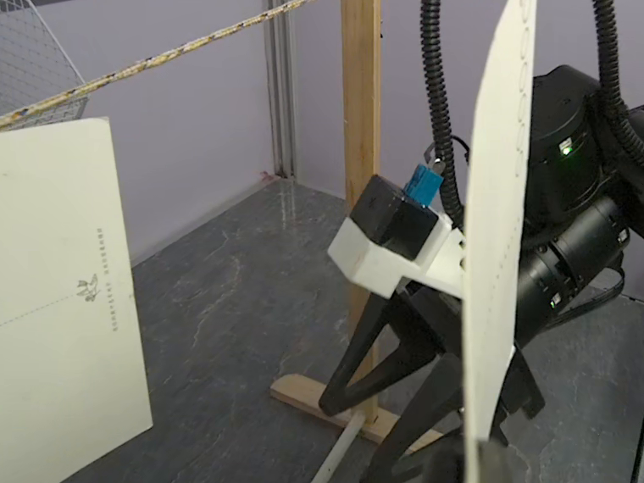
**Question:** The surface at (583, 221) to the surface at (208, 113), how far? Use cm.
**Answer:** 75.9 cm

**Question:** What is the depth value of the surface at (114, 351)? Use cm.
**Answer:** 29.0 cm

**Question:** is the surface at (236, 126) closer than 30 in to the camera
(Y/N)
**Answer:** N

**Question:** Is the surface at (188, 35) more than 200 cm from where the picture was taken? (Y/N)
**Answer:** N

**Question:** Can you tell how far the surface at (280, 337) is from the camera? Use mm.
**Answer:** 764 mm

